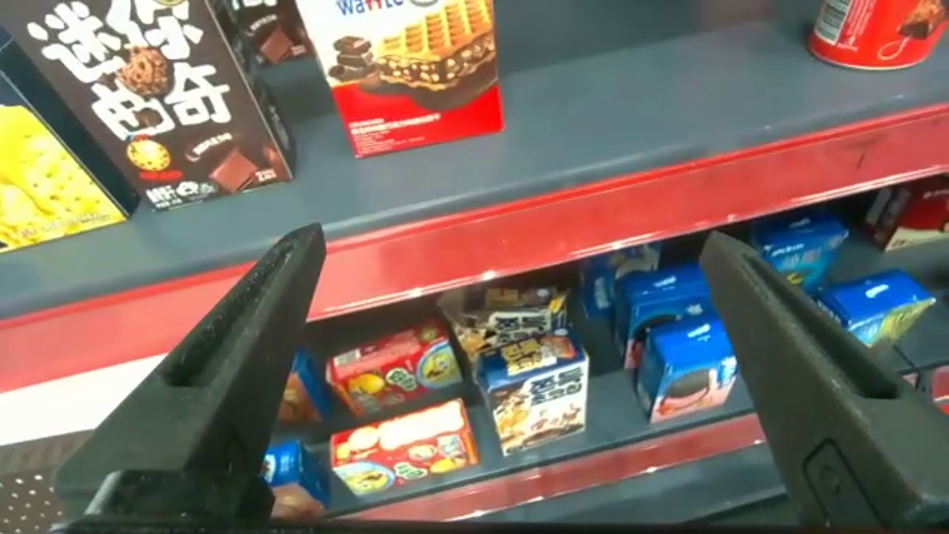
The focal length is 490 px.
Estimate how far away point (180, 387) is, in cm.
7.5
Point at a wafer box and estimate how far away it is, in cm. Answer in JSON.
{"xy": [408, 67], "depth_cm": 26.9}
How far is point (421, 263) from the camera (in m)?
0.278
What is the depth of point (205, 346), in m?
0.083
